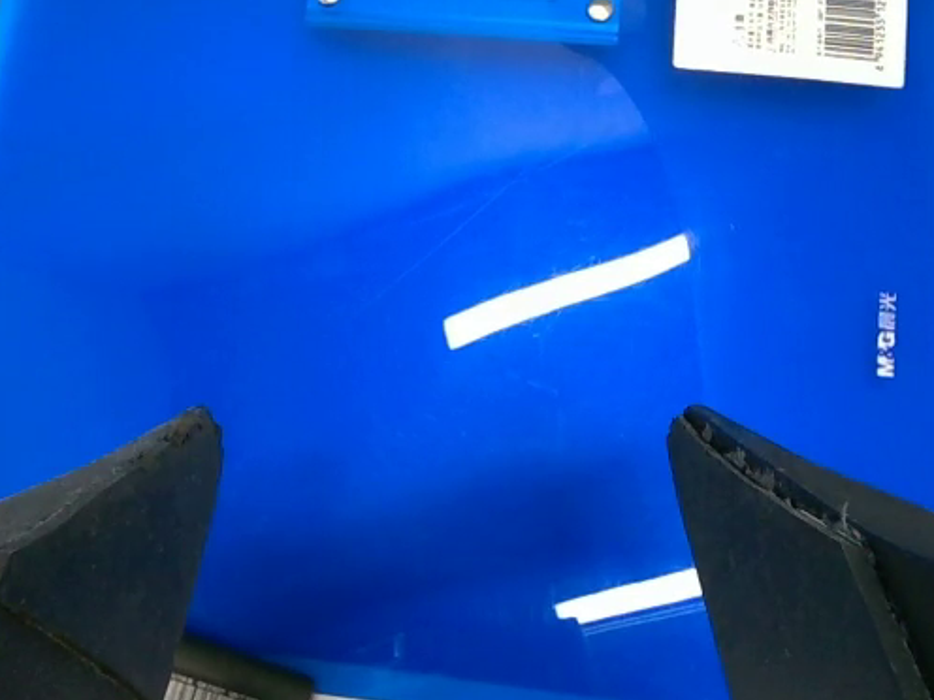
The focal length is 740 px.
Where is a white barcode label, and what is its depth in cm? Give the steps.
Position in the image: (757, 14)
Edge pixels: (676, 8), (907, 26)
Apparent size = sqrt((907 - 676)**2 + (26 - 8)**2) = 232 px
Real size ~ 7.0 cm
Depth = focal length * real size / apparent size = 740 * 7.0 / 232 = 22.3 cm
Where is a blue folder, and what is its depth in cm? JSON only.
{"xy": [247, 206], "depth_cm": 23.1}
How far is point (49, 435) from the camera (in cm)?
22.0
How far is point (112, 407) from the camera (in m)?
0.221
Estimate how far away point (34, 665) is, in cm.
8.2
